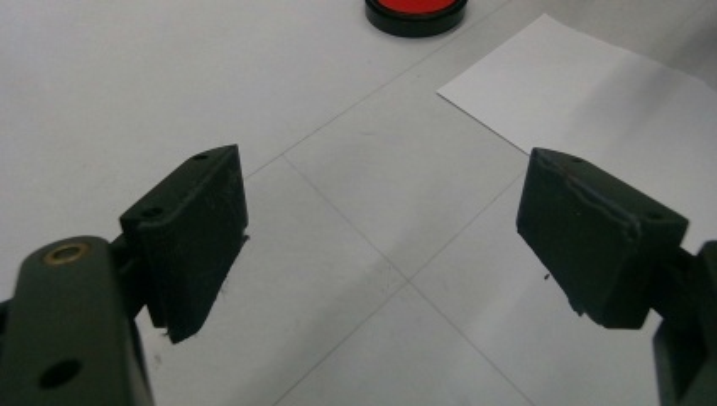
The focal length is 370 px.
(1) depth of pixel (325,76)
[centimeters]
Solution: 22.1 centimeters.
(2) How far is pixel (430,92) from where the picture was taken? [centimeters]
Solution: I'd estimate 21.0 centimeters.
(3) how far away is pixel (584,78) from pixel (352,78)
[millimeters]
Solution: It's about 133 millimeters.
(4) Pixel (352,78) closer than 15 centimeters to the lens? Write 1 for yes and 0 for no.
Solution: 0
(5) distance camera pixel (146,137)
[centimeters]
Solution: It's 20.2 centimeters away.
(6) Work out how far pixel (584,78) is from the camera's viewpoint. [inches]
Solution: The camera is 8.2 inches from pixel (584,78).
